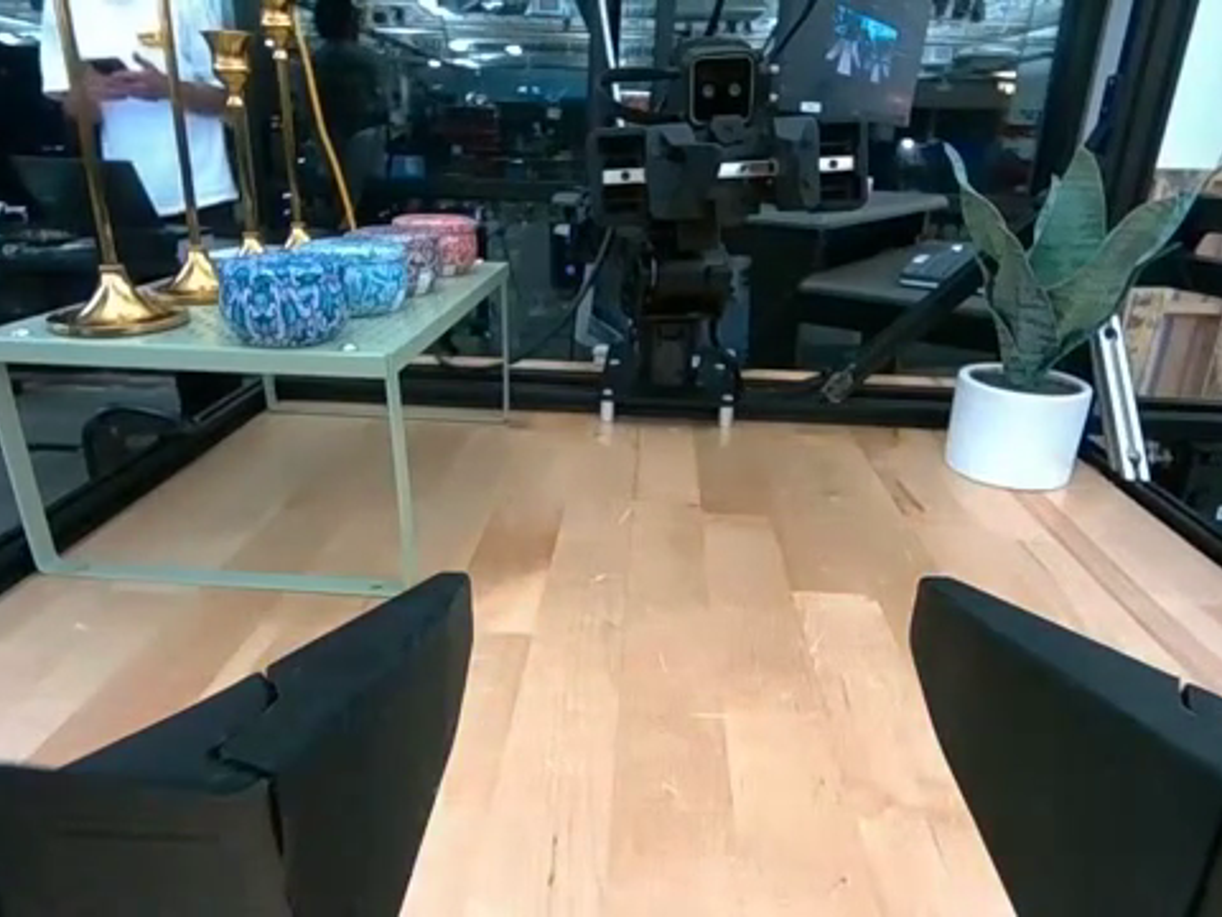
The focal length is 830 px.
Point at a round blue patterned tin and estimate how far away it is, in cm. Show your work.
Pixel: (281, 284)
Edge pixels: (222, 299), (344, 299)
Apparent size = 344 - 222 = 122 px
Real size ~ 5.8 cm
Depth = focal length * real size / apparent size = 830 * 5.8 / 122 = 39.5 cm
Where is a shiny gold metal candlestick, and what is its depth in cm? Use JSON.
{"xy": [189, 289], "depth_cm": 50.2}
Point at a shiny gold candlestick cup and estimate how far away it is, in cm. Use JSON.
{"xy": [115, 314], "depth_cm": 42.5}
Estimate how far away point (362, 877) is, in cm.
7.4
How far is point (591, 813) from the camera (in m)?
0.31
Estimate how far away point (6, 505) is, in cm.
240.1
